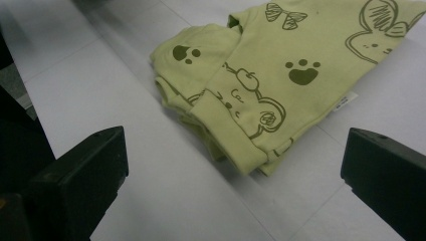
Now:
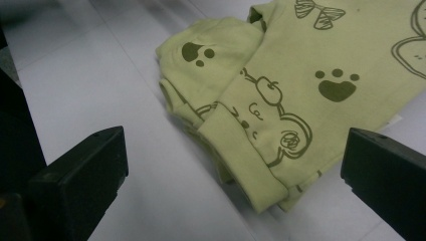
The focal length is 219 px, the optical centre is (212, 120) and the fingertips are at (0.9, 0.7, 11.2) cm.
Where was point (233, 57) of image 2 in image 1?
[216, 55]
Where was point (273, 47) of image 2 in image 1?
[249, 45]
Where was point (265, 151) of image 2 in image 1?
[247, 126]
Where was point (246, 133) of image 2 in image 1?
[230, 112]
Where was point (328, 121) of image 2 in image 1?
[297, 100]
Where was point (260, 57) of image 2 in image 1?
[239, 53]
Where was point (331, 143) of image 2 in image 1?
[300, 116]
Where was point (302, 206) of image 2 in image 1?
[283, 173]
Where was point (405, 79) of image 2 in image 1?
[356, 63]
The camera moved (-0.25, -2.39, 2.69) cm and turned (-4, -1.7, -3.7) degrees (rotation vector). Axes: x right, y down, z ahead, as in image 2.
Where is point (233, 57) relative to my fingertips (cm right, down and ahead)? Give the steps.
Same point in image 1: (216, 55)
Lens distortion: small
Without the rotation = (216, 55) rotated by (4, 1.7, 3.7) degrees = (227, 39)
Shift in y = 39 - 57 = -18 px
Pixels from centre = 39 - 120 = -81 px
Depth = (focal length × move down - pixels from centre × move ahead) / shift = (219 × (-2.39) - (-81) × 2.69) / (-18) = (-523.41 - (-217.89)) / (-18) = -305.52 / (-18) = 17.0 cm
Right of the camera = (x - centre x) × depth / focal length = (233 - 212) × 17.0 / 219 = 1.6 cm
Down from the camera = (y - centre y) × depth / focal length = (57 - 120) × 17.0 / 219 = -4.9 cm
From the fingertips = (right, down, depth) - fingertips = (1.6, -4.9, 17.0) - (0.9, 0.7, 11.2) = (0.7, -5.6, 5.8) cm
Between the fingers? no
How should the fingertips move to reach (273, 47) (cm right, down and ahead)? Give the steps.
Same point in image 1: (249, 45)
Lens distortion: small
Without the rotation = (249, 45) rotated by (4, 1.7, 3.7) degrees = (262, 30)
Shift in y = 30 - 47 = -17 px
Pixels from centre = 30 - 120 = -90 px
Depth = (focal length × move down - pixels from centre × move ahead) / shift = (219 × (-2.39) - (-90) × 2.69) / (-17) = (-523.41 - (-242.1)) / (-17) = -281.31 / (-17) = 16.5 cm
Right of the camera = (x - centre x) × depth / focal length = (273 - 212) × 16.5 / 219 = 4.6 cm
Down from the camera = (y - centre y) × depth / focal length = (47 - 120) × 16.5 / 219 = -5.5 cm
From the fingertips = (right, down, depth) - fingertips = (4.6, -5.5, 16.5) - (0.9, 0.7, 11.2) = (3.7, -6.2, 5.3) cm
Between the fingers? no
